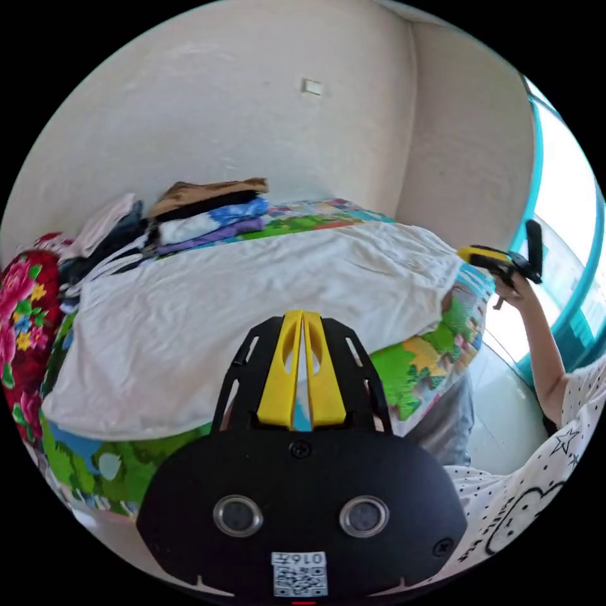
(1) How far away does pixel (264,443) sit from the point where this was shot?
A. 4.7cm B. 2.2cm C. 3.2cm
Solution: A.
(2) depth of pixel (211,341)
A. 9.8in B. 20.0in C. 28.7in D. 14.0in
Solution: D.
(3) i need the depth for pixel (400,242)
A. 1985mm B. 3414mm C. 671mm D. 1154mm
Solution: C.
